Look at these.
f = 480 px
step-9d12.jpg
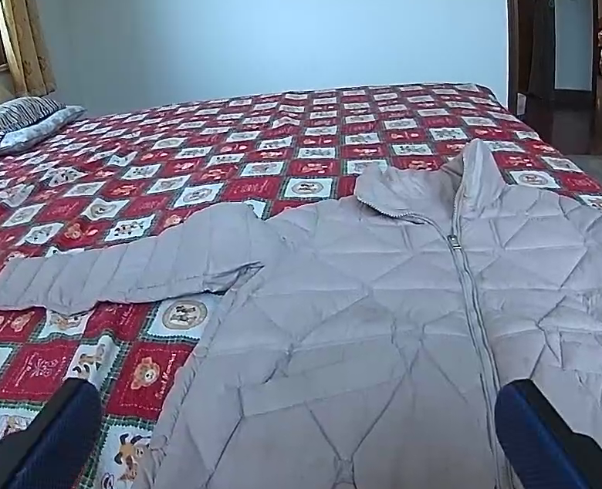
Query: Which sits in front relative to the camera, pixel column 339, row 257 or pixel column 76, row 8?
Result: pixel column 339, row 257
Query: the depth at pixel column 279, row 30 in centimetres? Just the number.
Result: 225
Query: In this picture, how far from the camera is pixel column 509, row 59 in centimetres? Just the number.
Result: 222
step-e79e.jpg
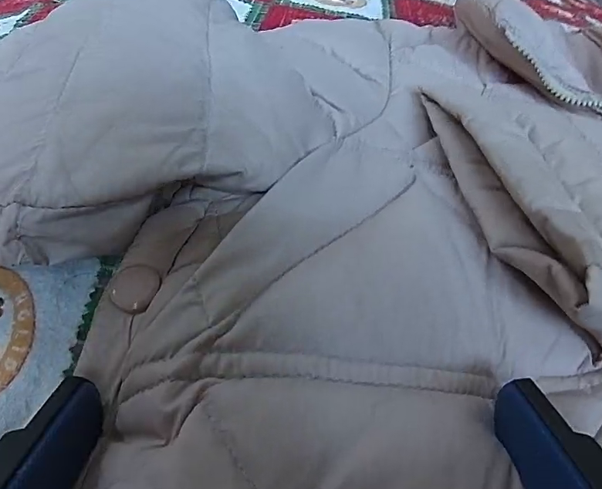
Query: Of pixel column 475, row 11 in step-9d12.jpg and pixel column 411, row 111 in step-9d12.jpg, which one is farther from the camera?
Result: pixel column 475, row 11 in step-9d12.jpg
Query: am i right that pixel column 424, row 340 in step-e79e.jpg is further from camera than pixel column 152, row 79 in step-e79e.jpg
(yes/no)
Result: no
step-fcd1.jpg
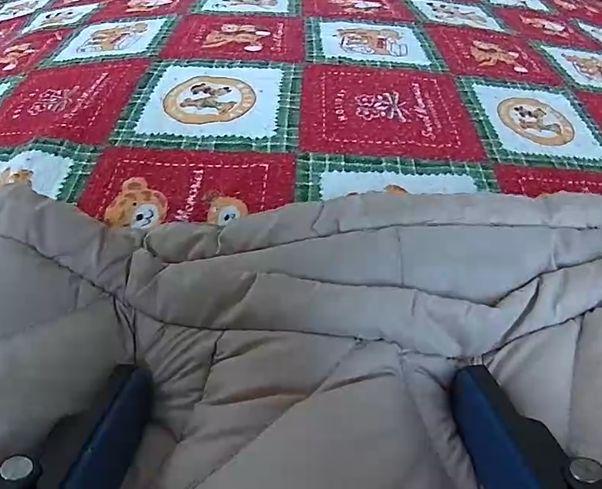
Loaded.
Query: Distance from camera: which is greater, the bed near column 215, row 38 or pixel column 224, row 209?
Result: bed near column 215, row 38
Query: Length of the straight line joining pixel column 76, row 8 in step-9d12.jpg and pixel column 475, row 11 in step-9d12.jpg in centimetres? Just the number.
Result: 215
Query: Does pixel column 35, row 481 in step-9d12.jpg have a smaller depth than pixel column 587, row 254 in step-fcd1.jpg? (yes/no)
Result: yes
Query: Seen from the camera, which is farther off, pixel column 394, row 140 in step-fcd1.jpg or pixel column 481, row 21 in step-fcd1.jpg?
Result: pixel column 481, row 21 in step-fcd1.jpg
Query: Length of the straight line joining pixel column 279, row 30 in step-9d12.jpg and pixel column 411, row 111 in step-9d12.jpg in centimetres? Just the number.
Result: 139
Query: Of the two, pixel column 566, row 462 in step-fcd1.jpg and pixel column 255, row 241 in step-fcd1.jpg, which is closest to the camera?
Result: pixel column 566, row 462 in step-fcd1.jpg
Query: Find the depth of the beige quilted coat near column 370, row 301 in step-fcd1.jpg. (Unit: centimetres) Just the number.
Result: 12
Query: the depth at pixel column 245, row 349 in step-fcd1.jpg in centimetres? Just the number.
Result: 11
